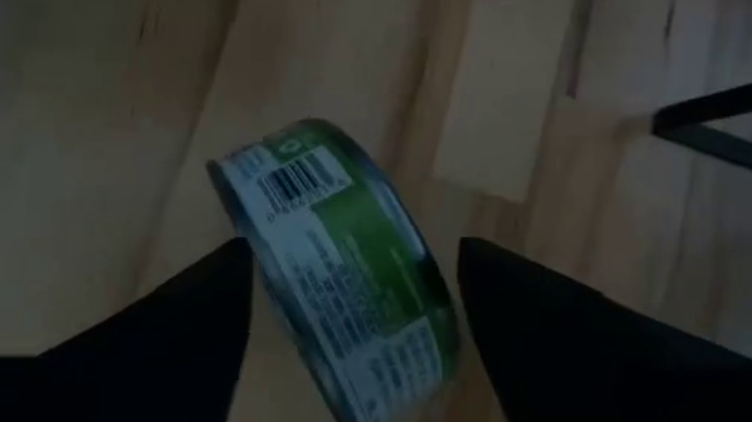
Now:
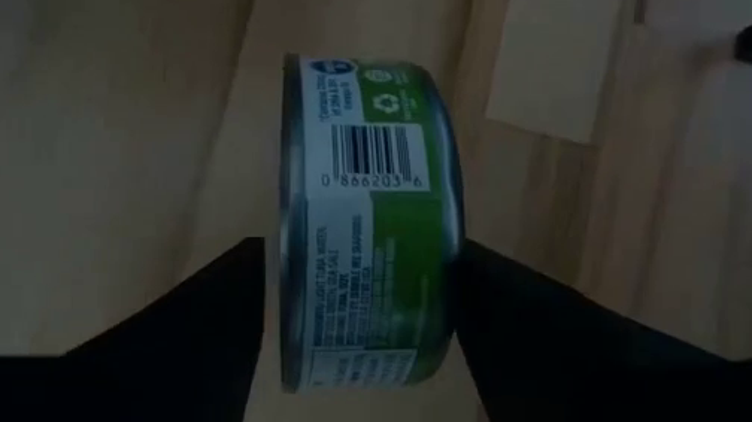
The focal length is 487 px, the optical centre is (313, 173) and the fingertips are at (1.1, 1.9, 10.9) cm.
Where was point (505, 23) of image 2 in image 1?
[452, 89]
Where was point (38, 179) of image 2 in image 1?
[6, 200]
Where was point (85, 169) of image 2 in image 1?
[54, 192]
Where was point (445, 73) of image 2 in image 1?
[395, 133]
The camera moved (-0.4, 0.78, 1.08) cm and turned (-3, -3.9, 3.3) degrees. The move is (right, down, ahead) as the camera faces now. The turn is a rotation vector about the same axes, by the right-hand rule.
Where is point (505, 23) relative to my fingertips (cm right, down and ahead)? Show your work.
Same point in image 1: (452, 89)
Lens distortion: small
Without the rotation = (452, 89) rotated by (3, 3.9, -3.3) degrees = (484, 51)
Disparity in y = 51 − 23 = 28 px
Pixels from centre = 51 − 173 = -122 px
Depth = (focal length × move down − pixels from centre × move ahead) / disparity = (487 × 0.78 − (-122) × 1.08) / 28 = (379.86 − (-131.76)) / 28 = 511.62 / 28 = 18.3 cm
Right of the camera = (x − centre x) × depth / focal length = (505 − 313) × 18.3 / 487 = 7.2 cm
Down from the camera = (y − centre y) × depth / focal length = (23 − 173) × 18.3 / 487 = -5.6 cm
From the fingertips = (right, down, depth) − fingertips = (7.2, -5.6, 18.3) − (1.1, 1.9, 10.9) = (6.1, -7.5, 7.4) cm
Between the fingers? no
